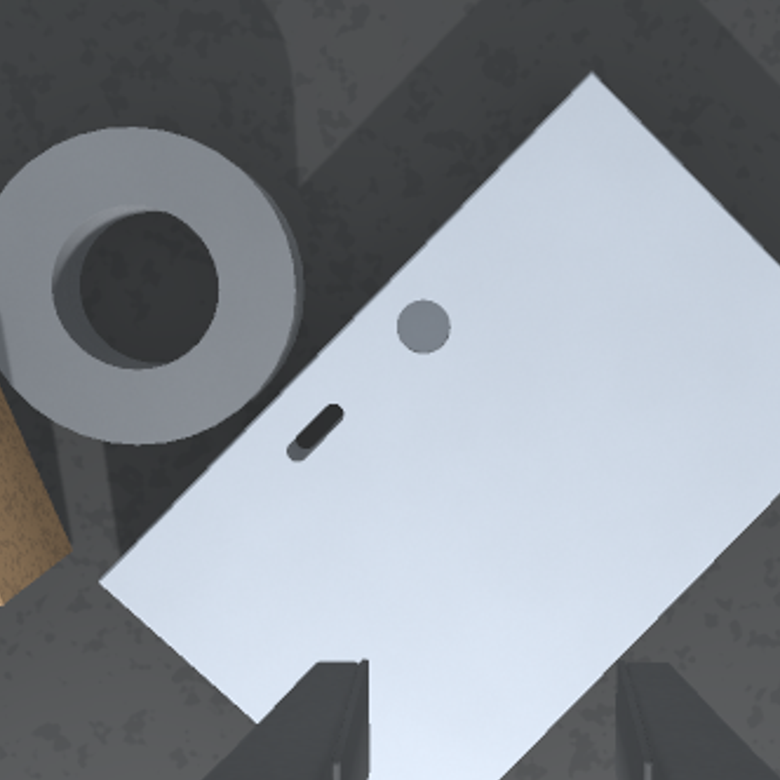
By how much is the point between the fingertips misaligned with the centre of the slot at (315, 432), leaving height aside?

3 cm

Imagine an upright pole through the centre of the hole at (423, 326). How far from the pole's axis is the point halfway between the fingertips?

4 cm

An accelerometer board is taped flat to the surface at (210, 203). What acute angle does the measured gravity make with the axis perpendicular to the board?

0 degrees

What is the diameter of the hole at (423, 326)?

1 cm

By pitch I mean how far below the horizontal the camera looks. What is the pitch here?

85 degrees

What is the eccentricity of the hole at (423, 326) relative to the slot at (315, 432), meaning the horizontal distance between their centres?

3 cm

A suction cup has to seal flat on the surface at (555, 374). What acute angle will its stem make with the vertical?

0 degrees

